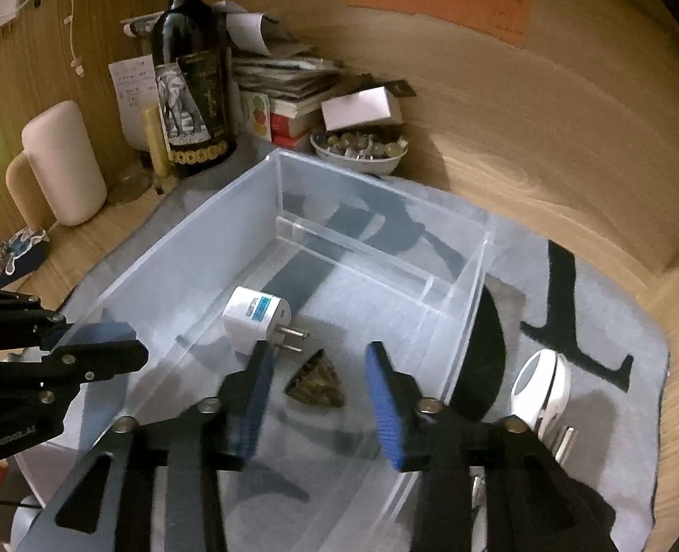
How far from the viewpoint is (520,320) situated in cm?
21.7

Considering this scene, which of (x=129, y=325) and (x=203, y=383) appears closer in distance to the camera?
(x=129, y=325)

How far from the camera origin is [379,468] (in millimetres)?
142

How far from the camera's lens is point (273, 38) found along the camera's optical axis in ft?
0.851

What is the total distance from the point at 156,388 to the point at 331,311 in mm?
133

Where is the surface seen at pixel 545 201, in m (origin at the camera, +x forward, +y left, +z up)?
(0.290, -0.257, 0.091)

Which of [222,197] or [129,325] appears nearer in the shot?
[129,325]

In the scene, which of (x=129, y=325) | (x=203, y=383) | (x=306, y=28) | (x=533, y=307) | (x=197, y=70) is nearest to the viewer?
(x=129, y=325)

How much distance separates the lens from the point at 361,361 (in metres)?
0.185

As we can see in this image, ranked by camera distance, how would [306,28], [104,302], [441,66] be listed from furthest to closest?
[306,28]
[441,66]
[104,302]

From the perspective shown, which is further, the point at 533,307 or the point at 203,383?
the point at 533,307

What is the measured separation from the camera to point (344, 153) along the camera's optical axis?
28.3 cm

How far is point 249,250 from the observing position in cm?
22.1

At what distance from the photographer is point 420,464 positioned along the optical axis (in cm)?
6.4

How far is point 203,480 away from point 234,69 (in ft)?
1.059

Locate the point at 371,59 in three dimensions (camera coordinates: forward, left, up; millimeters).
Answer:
(281, -44, 257)

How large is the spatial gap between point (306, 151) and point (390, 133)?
97 mm

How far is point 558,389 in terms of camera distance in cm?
14.0

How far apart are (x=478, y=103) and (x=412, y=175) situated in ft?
0.436

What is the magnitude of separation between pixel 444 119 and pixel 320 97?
0.145m

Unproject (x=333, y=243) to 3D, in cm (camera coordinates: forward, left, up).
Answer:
(23.8, 0.5, 2.6)

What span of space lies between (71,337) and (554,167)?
44.3 cm

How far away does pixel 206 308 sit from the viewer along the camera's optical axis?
19.7 centimetres
